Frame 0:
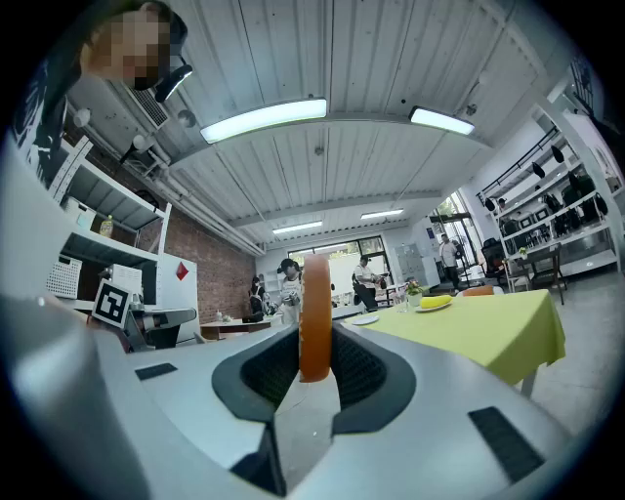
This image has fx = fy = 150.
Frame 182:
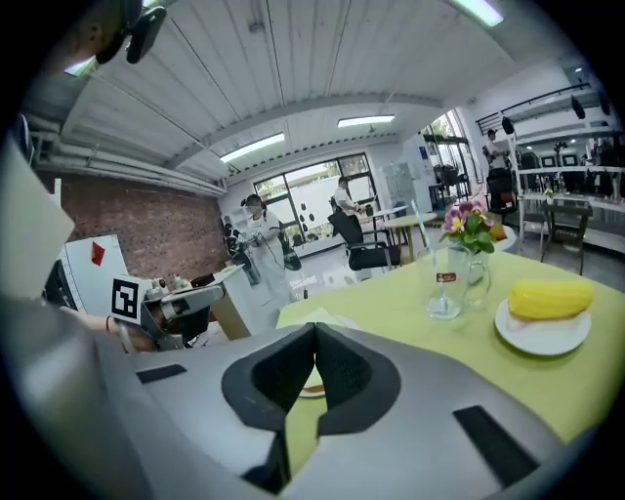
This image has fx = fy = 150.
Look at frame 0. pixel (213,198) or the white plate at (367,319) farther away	Pixel (213,198)
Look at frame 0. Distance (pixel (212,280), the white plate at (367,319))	3.01 m
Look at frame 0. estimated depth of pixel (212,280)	2.59 m
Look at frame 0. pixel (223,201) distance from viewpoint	2.61 m
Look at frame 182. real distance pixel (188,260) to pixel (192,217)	1.01 m
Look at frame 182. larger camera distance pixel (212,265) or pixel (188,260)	Pixel (212,265)
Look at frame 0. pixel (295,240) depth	5.08 m
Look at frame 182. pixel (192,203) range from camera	2.70 m
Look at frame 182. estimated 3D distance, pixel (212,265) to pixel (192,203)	1.49 m
